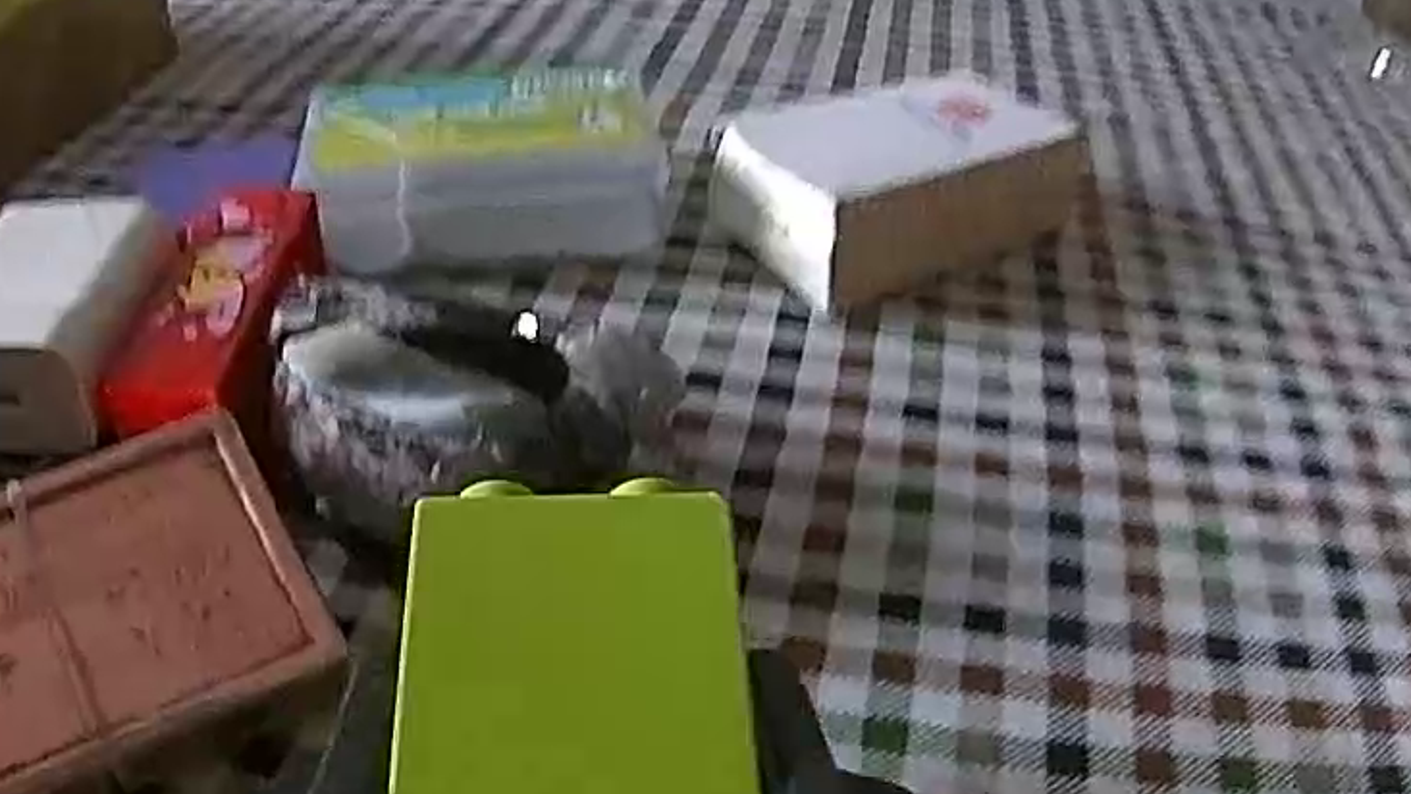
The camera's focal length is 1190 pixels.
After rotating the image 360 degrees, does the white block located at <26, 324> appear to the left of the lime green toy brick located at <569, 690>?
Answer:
Yes.
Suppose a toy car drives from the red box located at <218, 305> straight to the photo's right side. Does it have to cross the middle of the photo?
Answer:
Yes.
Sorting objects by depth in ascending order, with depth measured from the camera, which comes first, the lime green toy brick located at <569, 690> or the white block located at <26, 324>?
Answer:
The lime green toy brick.
